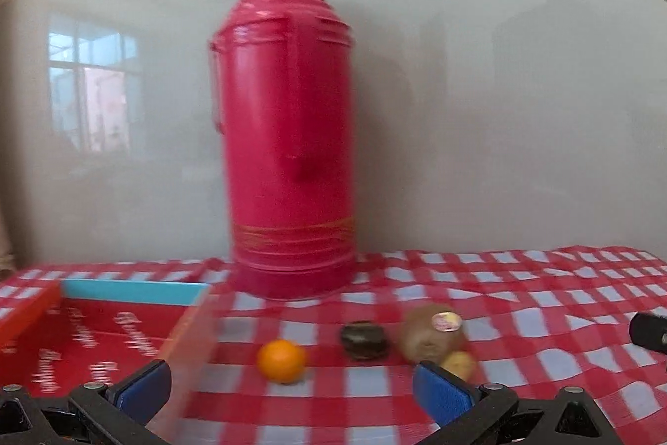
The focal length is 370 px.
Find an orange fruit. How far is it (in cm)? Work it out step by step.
Position in the image: (280, 360)
Edge pixels: (257, 354), (304, 368)
Apparent size = sqrt((304 - 257)**2 + (368 - 354)**2) = 49 px
Actual size ~ 3.6 cm
Depth = focal length * actual size / apparent size = 370 * 3.6 / 49 = 27.2 cm
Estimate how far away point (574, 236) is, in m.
0.474
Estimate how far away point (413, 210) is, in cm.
49.2
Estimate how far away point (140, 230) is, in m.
0.539
